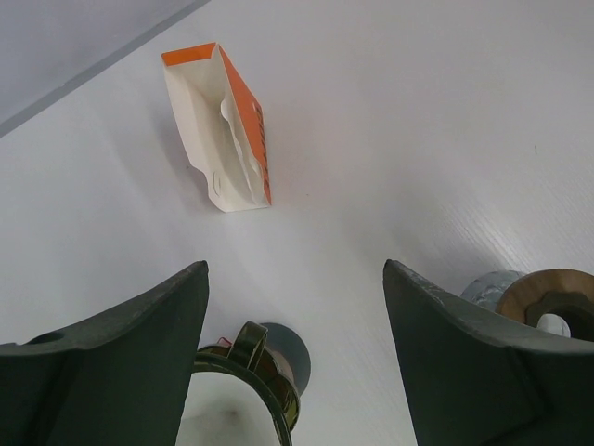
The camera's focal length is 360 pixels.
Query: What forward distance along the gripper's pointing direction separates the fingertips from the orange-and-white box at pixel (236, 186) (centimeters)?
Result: 22
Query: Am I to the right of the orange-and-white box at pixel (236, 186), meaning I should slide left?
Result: Yes.
